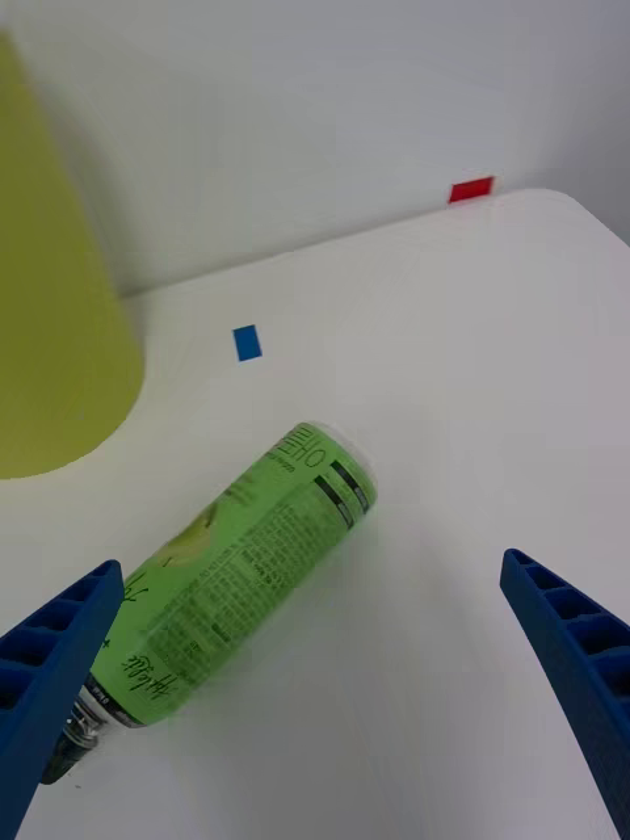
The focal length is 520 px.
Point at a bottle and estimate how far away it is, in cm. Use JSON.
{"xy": [243, 571], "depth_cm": 24.4}
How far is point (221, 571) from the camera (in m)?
0.241
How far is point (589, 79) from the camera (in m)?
0.441
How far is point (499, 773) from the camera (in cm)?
23.1
